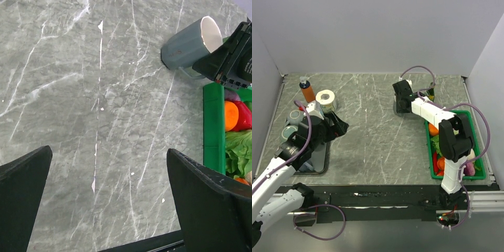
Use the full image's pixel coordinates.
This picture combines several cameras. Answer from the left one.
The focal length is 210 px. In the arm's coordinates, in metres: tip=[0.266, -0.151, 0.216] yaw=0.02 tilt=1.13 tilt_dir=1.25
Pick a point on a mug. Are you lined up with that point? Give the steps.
Mug: at (191, 45)
Going straight down, the gripper lands at: (37, 153)
Gap right in the image ≈ 0.250 m
Gap up in the image ≈ 0.213 m
Image right, in the arm's axes = (cos(yaw), sin(yaw)) = (cos(0.02), sin(0.02)) = (1.000, 0.020)
Image up, in the arm's axes = (-sin(yaw), cos(yaw)) = (-0.020, 1.000)
Move = gap right * image right + gap up * image up = 0.250 * (1.000, 0.020) + 0.213 * (-0.020, 1.000) = (0.246, 0.218) m
Target = tip + move = (0.266, -0.151) + (0.246, 0.218) = (0.512, 0.067) m
Distance to move = sqrt(0.246^2 + 0.218^2) = 0.329 m
Lined up (within 0.02 m)? 0.329 >= 0.02, so no
